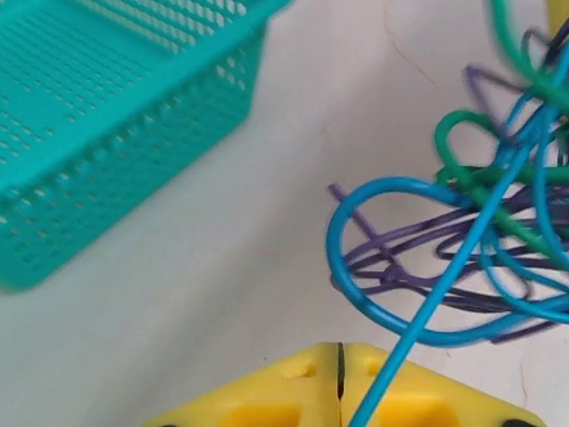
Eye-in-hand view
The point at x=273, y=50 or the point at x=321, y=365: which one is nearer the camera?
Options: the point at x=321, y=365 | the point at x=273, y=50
the point at x=321, y=365
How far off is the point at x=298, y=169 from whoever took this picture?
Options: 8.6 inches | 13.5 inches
13.5 inches
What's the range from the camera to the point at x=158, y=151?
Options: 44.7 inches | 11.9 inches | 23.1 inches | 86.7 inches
11.9 inches
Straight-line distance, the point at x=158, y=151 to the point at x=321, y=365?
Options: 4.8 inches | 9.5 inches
9.5 inches
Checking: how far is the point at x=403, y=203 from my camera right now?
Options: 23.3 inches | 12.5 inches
12.5 inches
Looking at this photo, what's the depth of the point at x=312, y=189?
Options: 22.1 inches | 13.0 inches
13.0 inches
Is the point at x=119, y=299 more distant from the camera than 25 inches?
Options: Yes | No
No
